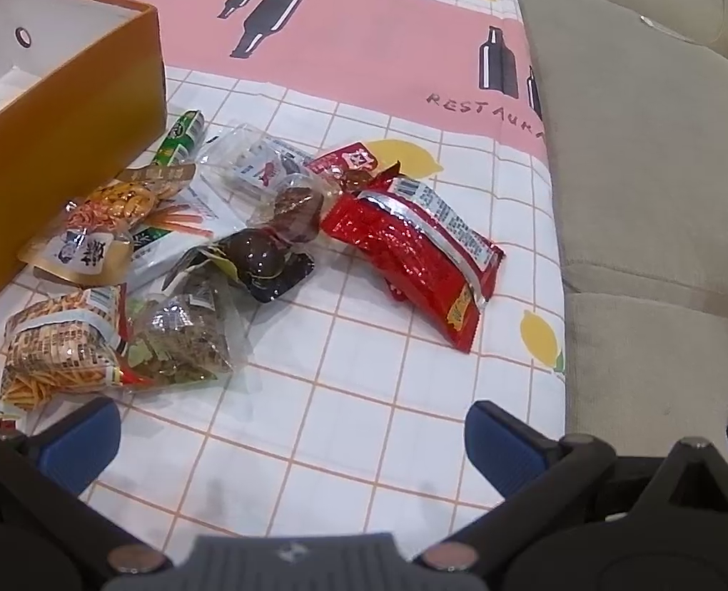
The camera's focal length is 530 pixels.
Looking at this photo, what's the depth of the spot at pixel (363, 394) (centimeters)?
It's roughly 30.6 cm from the lens.
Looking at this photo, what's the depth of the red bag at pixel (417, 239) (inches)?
It's about 12.7 in away.
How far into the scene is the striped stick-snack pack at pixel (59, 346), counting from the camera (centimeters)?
About 22.8 cm.
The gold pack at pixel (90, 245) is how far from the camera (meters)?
It's roughly 0.293 m from the lens.
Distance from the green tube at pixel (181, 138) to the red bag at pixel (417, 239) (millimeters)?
187 mm or so.
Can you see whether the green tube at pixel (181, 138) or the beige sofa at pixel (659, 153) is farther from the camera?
Probably the beige sofa.
